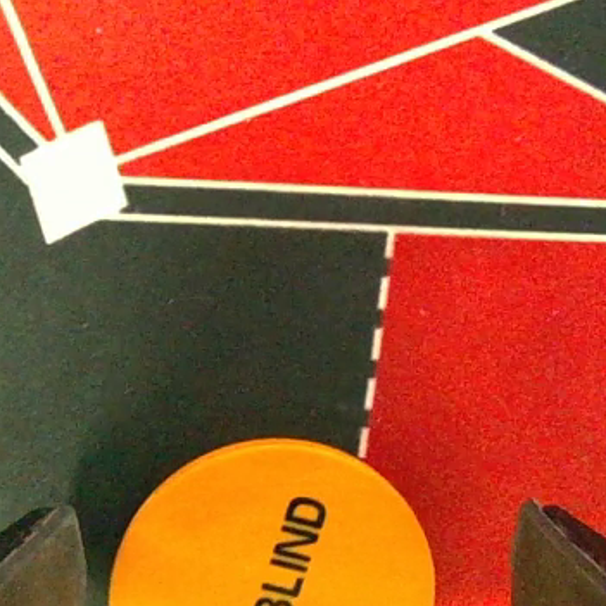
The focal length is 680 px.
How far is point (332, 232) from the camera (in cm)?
9.7
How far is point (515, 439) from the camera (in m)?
0.104
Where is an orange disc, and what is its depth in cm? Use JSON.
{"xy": [273, 584], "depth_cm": 10.0}
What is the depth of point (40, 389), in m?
0.097
